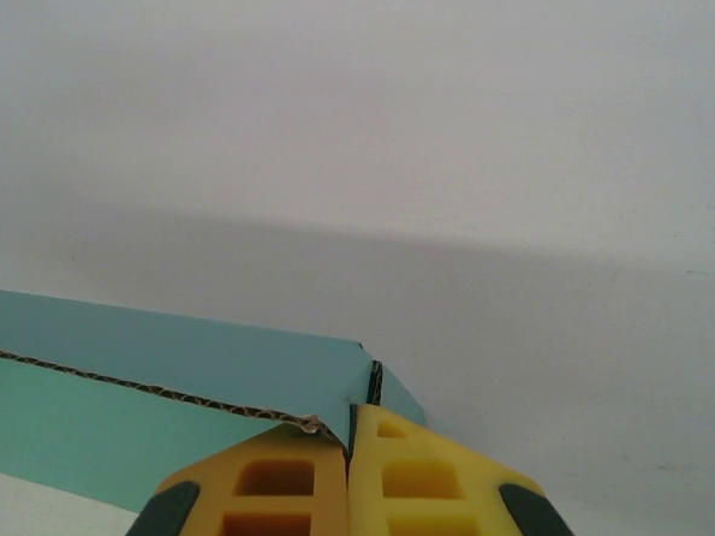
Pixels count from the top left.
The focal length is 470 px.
Is the camera closer to pixel x=174, y=108 than to pixel x=695, y=184? Nope.
farther from camera: pixel x=63, y=132 or pixel x=133, y=246? Pixel x=63, y=132.
Work out which of pixel x=353, y=12 and pixel x=627, y=72 is closer to the camera. Pixel x=627, y=72.
How far is it from pixel x=63, y=132 over to pixel x=627, y=72 (centimetres)? About 36.4 cm.
